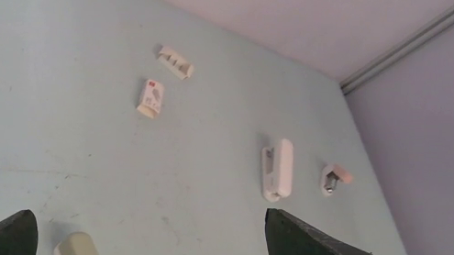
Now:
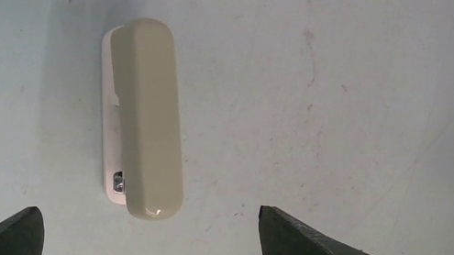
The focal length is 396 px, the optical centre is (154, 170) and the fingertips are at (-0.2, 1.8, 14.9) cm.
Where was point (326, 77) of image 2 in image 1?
[185, 237]
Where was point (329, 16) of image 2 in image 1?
[172, 206]
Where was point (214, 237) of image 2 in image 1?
out of view
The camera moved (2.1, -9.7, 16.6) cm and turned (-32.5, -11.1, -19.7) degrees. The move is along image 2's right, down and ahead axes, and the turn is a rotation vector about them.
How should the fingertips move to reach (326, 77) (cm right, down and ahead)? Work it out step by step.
Same point in image 1: (185, 237)
Lens distortion: small
Without the rotation = (185, 237) rotated by (32.5, 11.1, 19.7) degrees = (284, 28)
Shift in y = 28 - 77 = -49 px
Pixels from centre = 28 - 170 = -142 px
Depth = (focal length * move down - pixels from centre * move ahead) / shift = (396 * (-9.7) - (-142) * 16.6) / (-49) = (-3841.2 - (-2357.2)) / (-49) = -1484 / (-49) = 30.3 cm
Right of the camera = (x - centre x) * depth / focal length = (326 - 154) * 30.3 / 396 = 13.2 cm
Down from the camera = (y - centre y) * depth / focal length = (77 - 170) * 30.3 / 396 = -7.1 cm
From the fingertips = (right, down, depth) - fingertips = (13.2, -7.1, 30.3) - (-0.2, 1.8, 14.9) = (13.4, -8.9, 15.4) cm
If I closed now, would that point be between the fingertips? no
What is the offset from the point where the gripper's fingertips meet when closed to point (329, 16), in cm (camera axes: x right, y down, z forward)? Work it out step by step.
Same point in image 1: (172, 206)
Lens distortion: too large to triangulate
Estimated depth: about 29.2 cm
Right of the camera: about 13.1 cm
Down from the camera: about -11.5 cm
From the fingertips = (right, down, depth) - fingertips = (13.1, -11.5, 29.2) - (-0.2, 1.8, 14.9) = (13.3, -13.3, 14.3) cm
If I closed now, would that point be between the fingertips? no
